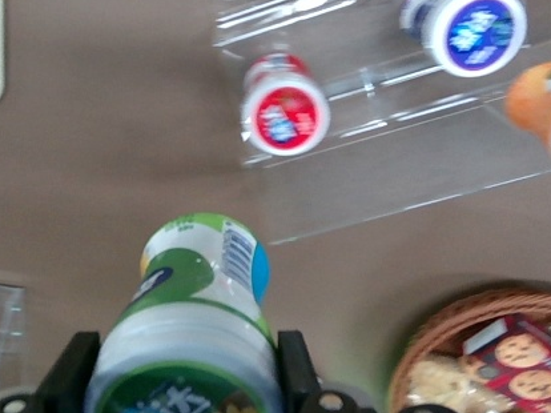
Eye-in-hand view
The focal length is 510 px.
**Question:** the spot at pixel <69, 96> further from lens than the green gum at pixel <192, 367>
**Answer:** Yes.

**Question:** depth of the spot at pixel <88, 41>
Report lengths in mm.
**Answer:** 472

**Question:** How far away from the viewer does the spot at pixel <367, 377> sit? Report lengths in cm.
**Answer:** 70.1

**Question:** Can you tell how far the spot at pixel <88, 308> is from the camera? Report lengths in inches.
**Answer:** 24.7

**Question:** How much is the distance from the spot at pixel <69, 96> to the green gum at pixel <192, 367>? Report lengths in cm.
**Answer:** 44.4

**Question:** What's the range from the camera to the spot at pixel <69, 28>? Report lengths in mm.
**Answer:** 465

